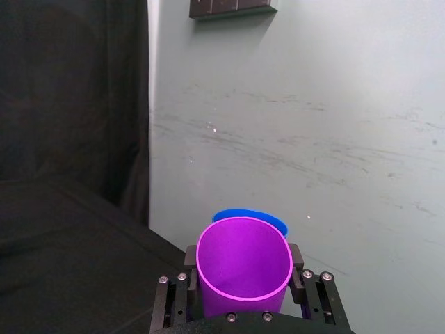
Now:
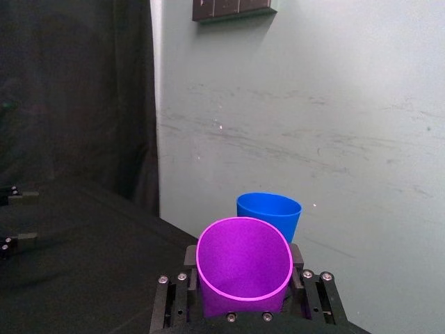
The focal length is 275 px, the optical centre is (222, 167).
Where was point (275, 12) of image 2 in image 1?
[275, 11]
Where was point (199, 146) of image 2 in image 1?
[191, 148]
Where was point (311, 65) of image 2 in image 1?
[311, 69]
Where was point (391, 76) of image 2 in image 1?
[395, 84]
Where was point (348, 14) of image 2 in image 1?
[352, 15]
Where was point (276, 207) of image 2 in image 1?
hidden
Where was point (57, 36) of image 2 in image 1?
[44, 26]
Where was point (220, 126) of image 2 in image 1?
[214, 129]
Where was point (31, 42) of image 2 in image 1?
[16, 31]
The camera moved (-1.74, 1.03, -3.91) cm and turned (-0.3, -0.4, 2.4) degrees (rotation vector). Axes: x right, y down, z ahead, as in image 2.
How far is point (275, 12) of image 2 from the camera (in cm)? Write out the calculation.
Same point in image 1: (275, 11)
Lens distortion: small
Without the rotation = (275, 11) rotated by (0.3, 0.4, -2.4) degrees = (271, 7)
Disparity in y = 7 - 12 = -5 px, too small to triangulate
Depth by eye: about 65.4 cm
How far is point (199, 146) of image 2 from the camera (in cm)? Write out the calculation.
Same point in image 1: (191, 148)
Lens distortion: small
Without the rotation = (191, 148) rotated by (0.3, 0.4, -2.4) degrees = (192, 148)
Disparity in x = 192 - 199 = -7 px, too small to triangulate
Depth by eye: about 90.7 cm
